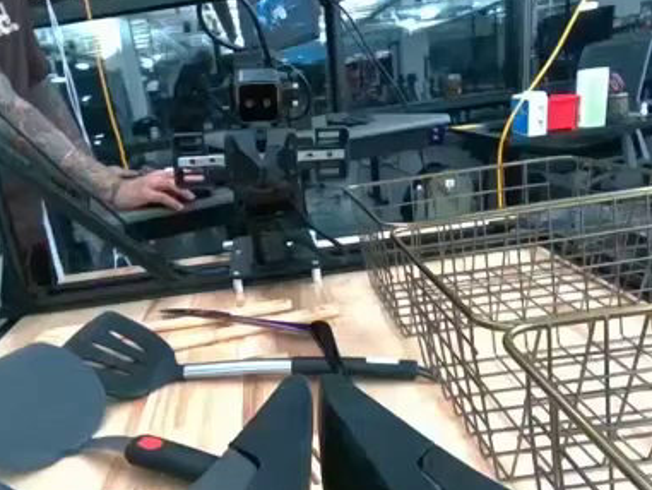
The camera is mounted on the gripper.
* **gripper lateral delta to the handle seen at (160, 454) (cm; count right as positive):** -8.5
* **Up or down in image to aim the jaws at the handle seen at (160, 454):** down
* **remaining stroke from fingertips to the handle seen at (160, 454) (cm):** 22.6
